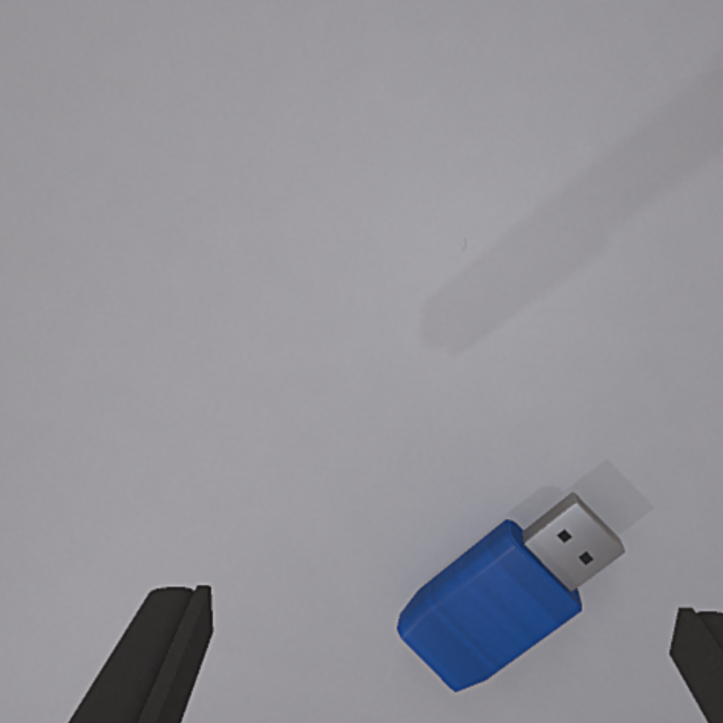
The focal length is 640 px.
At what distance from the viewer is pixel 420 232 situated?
109 mm

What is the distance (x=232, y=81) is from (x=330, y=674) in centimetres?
11.5

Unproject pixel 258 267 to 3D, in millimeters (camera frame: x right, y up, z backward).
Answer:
(-19, 17, -116)

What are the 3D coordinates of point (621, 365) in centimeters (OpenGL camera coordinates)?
(4.4, -0.1, -10.8)

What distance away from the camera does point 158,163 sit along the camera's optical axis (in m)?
0.115

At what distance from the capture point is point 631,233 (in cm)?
10.3

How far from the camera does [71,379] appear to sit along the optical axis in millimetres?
128

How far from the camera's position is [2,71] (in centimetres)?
11.6

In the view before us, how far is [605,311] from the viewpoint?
0.107m

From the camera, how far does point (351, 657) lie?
130 millimetres

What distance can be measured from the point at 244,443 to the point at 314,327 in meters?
0.027

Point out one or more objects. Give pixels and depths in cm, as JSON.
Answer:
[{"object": "USB stick", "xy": [507, 593], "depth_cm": 11.1}]

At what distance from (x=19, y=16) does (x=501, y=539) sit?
0.126 m

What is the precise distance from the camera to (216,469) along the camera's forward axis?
0.126 meters

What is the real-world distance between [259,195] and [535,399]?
0.198 feet
